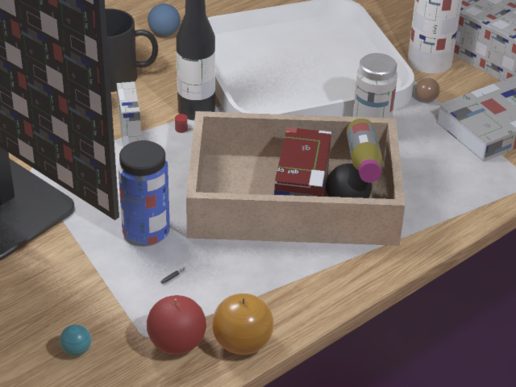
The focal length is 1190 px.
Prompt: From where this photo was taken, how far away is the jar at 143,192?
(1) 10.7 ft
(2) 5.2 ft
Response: 2

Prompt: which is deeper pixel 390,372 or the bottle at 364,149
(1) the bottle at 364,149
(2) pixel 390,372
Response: 2

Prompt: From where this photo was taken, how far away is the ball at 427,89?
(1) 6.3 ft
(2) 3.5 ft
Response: 1

